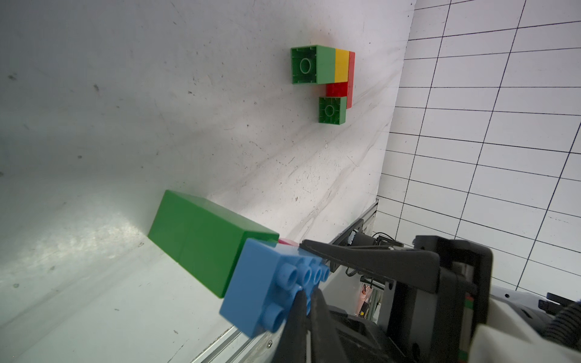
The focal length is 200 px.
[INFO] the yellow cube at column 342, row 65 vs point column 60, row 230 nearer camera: point column 60, row 230
